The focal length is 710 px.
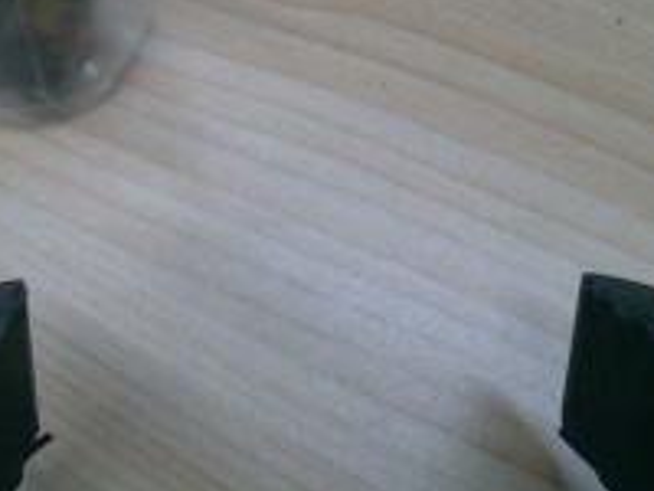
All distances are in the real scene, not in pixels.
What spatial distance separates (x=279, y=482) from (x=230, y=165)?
58 mm

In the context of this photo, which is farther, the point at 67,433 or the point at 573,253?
the point at 573,253

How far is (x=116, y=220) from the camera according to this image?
12.3 centimetres

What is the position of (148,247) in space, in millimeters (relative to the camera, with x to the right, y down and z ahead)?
(-31, 0, 121)

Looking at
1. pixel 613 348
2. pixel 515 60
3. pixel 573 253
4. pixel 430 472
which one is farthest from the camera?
pixel 515 60

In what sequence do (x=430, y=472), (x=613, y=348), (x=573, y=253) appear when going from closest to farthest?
1. (x=613, y=348)
2. (x=430, y=472)
3. (x=573, y=253)

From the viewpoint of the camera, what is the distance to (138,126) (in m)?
0.133

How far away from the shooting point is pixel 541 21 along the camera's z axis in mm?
158

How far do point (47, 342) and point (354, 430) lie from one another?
0.166 feet

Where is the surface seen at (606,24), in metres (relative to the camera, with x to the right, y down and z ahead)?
(0.059, -0.047, 0.160)

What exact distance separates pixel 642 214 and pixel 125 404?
0.097 meters

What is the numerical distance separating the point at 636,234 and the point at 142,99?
94 millimetres

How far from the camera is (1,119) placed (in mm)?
129

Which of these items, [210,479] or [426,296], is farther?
[426,296]

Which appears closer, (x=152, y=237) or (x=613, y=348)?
(x=613, y=348)

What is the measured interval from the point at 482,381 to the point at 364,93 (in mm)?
61

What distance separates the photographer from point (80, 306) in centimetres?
11.4

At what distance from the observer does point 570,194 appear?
0.136 meters

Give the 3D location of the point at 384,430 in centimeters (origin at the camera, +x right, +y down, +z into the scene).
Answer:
(0.8, 2.8, 10.9)

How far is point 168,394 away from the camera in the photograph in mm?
108

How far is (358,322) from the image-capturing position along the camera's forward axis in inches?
4.66

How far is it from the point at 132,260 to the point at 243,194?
0.023 metres

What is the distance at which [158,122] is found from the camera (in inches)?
5.27
